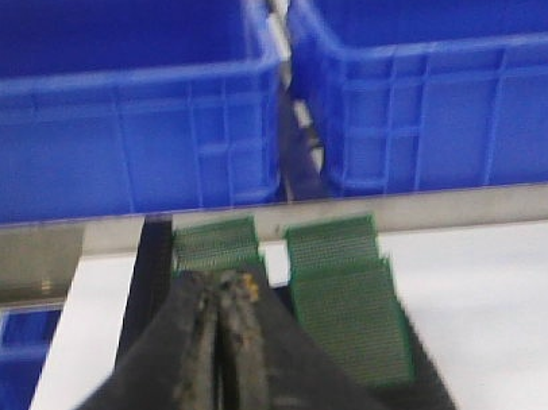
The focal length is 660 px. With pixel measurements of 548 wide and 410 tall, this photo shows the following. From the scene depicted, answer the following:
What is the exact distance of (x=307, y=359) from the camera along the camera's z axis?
0.285 ft

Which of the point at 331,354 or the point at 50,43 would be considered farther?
the point at 50,43

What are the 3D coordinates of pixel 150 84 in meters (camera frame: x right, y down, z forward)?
(-0.103, -0.101, 0.541)

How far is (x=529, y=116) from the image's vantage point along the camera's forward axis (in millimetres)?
610

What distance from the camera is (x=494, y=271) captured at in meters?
0.573

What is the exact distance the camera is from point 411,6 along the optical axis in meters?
0.851

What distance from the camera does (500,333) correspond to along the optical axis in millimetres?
499

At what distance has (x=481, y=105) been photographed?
597 mm

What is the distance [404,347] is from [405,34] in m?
0.566

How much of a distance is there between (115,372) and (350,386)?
0.096 ft

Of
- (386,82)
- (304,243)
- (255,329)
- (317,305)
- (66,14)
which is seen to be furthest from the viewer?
(66,14)

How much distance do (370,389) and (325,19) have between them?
0.566 meters

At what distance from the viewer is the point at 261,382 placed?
82mm

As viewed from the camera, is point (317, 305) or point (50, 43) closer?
point (317, 305)

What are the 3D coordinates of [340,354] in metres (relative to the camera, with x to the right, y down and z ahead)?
(0.038, 0.086, 0.397)

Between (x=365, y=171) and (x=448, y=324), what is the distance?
17.0cm

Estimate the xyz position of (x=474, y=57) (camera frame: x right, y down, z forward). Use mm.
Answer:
(167, -124, 568)

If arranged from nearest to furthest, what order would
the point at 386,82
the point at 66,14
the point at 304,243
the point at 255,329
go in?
the point at 255,329
the point at 304,243
the point at 386,82
the point at 66,14

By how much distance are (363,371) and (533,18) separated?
2.143 ft

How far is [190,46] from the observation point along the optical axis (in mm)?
839

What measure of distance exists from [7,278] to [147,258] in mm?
266

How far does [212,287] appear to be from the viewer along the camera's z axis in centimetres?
11.7
